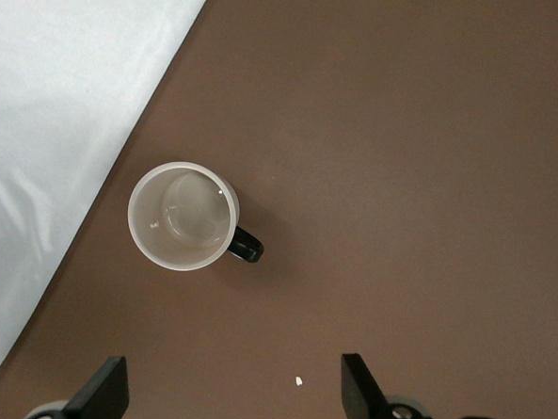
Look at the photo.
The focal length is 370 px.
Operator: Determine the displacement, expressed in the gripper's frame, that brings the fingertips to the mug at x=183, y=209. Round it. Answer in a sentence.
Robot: The gripper should go 7 cm to the left, 5 cm up and 24 cm forward.
